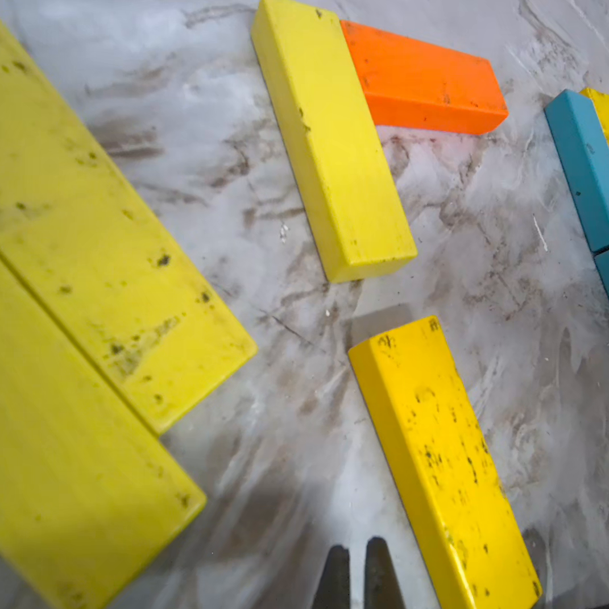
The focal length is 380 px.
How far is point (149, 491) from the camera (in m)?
0.077
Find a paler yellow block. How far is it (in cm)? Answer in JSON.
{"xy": [331, 135], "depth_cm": 12.0}
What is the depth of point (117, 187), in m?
0.088
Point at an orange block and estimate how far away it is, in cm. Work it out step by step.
Position in the image: (426, 81)
Endpoints: (407, 127), (431, 44)
Size in pixels = √((431 − 407)² + (127 − 44)²) = 86 px
Actual size ≈ 3.5 cm
Distance = focal length × actual size ÷ size in pixels = 380 × 3.5 ÷ 86 = 15.5 cm
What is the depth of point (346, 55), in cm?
13.2
